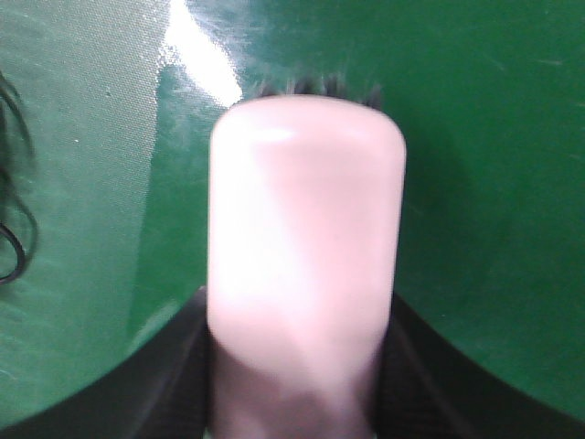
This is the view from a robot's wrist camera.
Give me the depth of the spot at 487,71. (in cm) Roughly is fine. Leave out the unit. 20
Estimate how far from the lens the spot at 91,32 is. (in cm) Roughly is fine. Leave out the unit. 21
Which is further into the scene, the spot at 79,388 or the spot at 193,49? spot at 79,388
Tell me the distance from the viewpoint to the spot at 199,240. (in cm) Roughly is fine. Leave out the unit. 24
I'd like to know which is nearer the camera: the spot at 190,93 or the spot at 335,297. spot at 335,297
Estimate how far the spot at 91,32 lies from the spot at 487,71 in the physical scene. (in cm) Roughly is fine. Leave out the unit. 18
